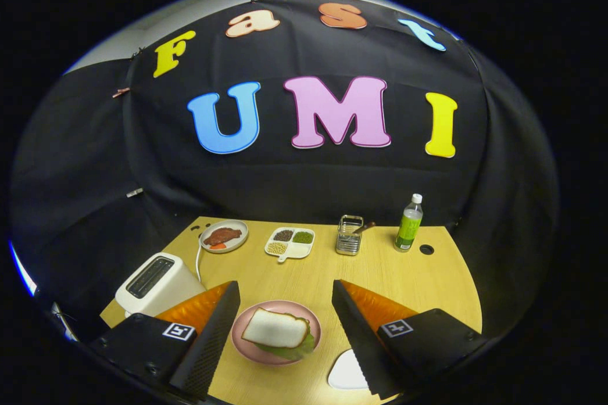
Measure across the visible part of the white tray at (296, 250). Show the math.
True size ≈ 16.4 cm
Edges: (264, 244), (312, 244)
Size in pixels = 312 - 264 = 48 px
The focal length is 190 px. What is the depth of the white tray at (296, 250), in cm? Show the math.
Depth = focal length · true size / size in pixels = 190 · 16.4 / 48 = 64.9 cm
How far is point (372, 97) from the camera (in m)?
0.473
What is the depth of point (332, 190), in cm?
70.5
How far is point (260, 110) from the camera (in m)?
0.585
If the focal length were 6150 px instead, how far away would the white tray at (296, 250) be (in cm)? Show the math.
Depth = focal length · true size / size in pixels = 6150 · 16.4 / 48 = 2101.2 cm
